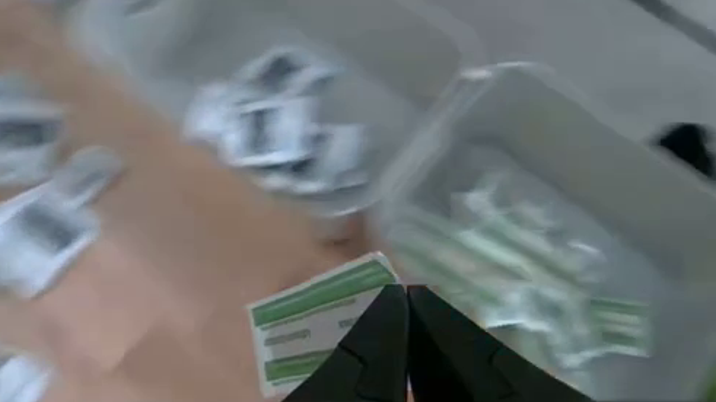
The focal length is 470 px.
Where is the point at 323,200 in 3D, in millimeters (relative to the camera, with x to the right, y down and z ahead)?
(-22, 0, 305)

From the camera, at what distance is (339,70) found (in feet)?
1.143

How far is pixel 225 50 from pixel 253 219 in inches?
5.07

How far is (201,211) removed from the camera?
0.308m

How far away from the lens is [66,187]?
12.00 inches

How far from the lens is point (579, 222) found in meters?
0.312

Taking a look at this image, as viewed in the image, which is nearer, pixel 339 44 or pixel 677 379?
pixel 677 379

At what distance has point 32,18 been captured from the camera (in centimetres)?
35.0

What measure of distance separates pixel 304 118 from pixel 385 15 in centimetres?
8.3

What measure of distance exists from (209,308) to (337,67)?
0.190 m

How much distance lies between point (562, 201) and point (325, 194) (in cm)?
15.9

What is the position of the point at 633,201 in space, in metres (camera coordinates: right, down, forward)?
(0.168, 0.001, 0.285)

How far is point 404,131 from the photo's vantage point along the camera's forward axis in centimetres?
33.3

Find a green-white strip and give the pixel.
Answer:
(315,322)

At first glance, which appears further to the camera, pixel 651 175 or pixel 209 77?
pixel 209 77

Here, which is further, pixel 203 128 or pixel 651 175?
pixel 203 128

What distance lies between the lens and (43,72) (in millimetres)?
336

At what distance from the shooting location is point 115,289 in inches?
11.32
